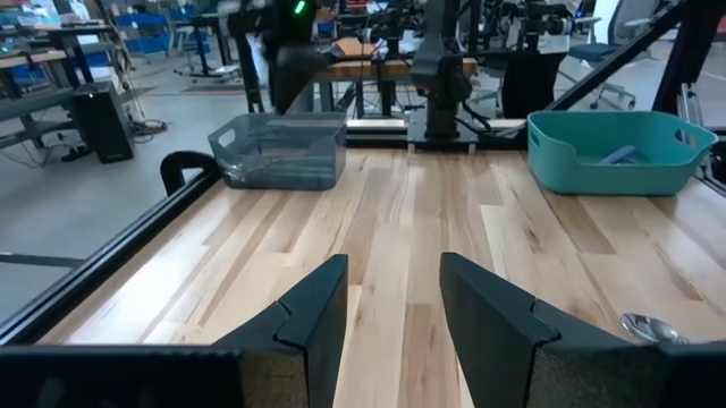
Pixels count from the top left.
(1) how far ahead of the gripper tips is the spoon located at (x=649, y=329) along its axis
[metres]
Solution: About 0.146 metres
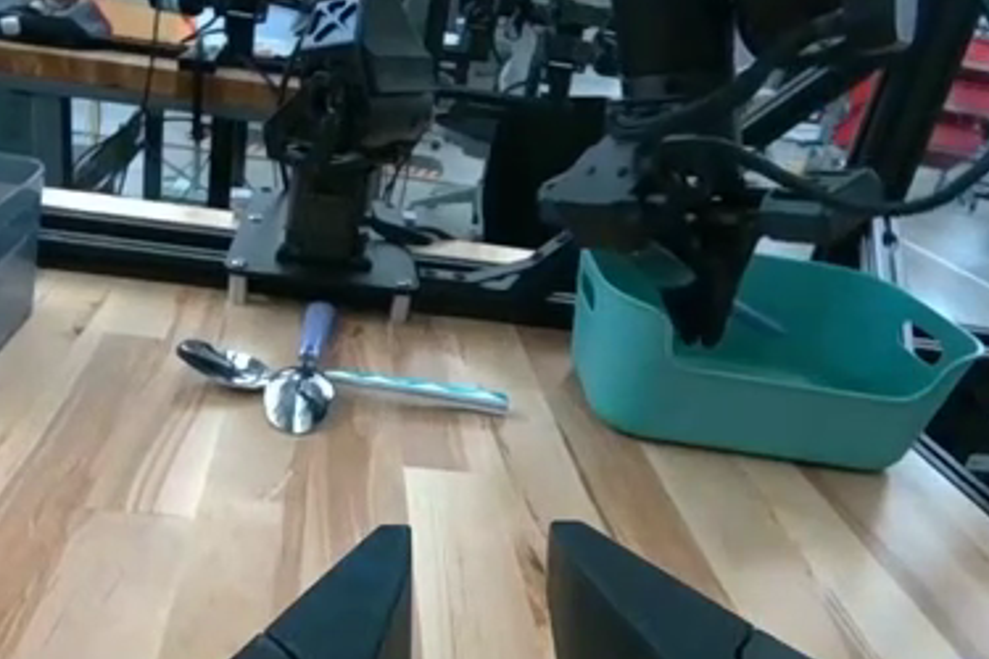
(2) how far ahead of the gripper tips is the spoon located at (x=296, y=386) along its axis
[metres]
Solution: About 0.328 metres
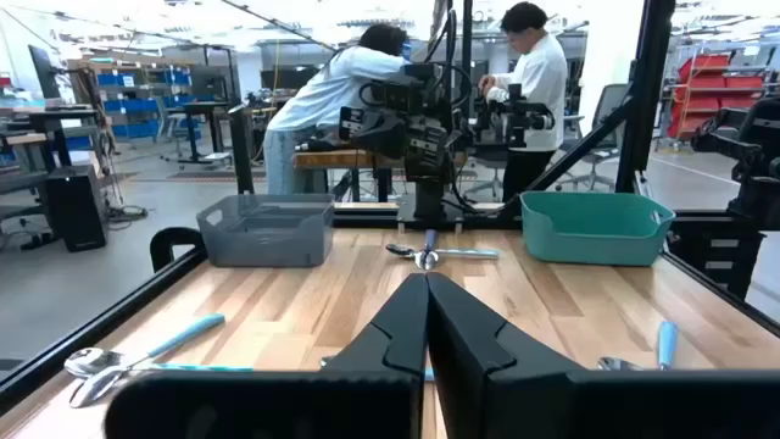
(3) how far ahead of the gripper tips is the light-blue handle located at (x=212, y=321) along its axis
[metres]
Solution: About 0.290 metres
